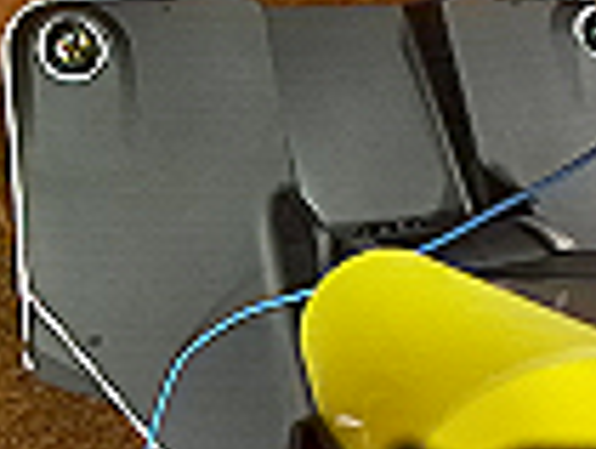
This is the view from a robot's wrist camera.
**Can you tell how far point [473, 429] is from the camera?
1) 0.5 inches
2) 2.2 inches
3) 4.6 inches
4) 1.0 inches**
3

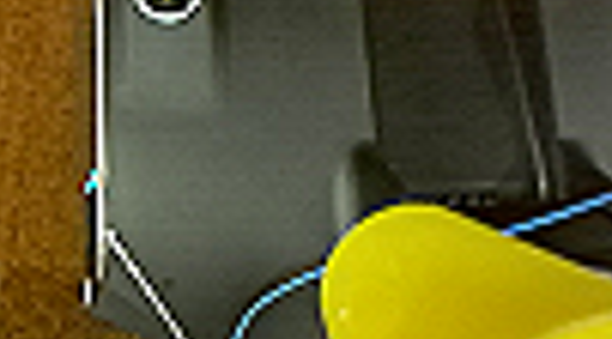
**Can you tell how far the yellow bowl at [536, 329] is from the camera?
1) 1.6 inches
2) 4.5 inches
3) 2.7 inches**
2

